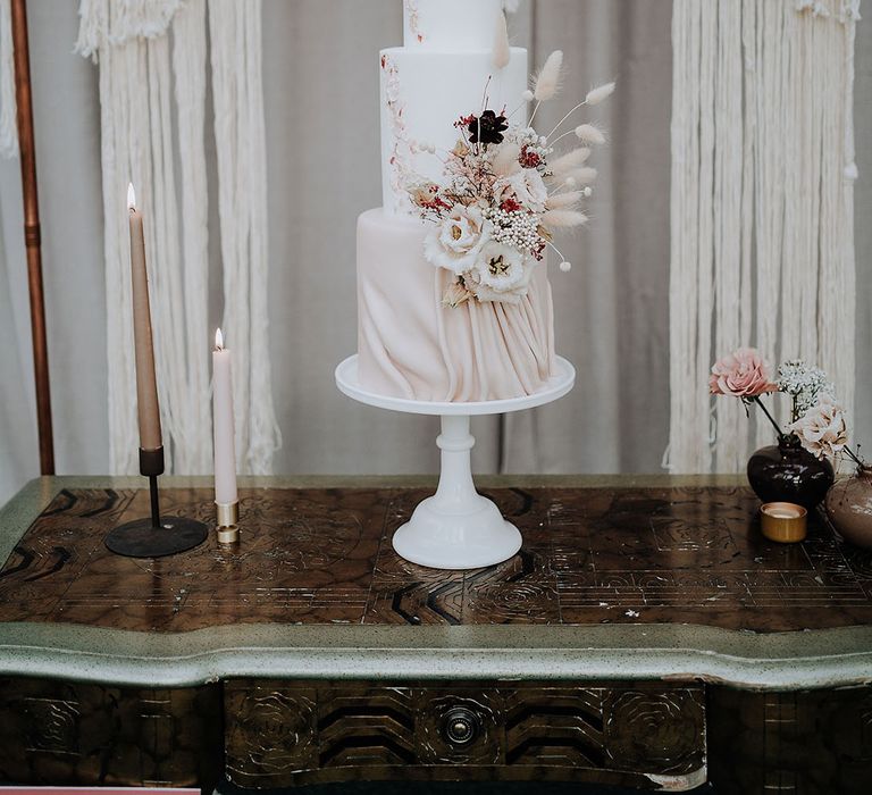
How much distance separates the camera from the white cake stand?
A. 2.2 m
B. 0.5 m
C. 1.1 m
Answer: A
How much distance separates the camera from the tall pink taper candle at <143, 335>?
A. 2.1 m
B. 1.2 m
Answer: A
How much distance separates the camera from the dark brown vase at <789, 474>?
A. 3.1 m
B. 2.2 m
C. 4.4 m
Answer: B
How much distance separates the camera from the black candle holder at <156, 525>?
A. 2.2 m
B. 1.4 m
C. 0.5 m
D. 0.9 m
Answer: A
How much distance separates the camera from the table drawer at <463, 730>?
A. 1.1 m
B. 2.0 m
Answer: B
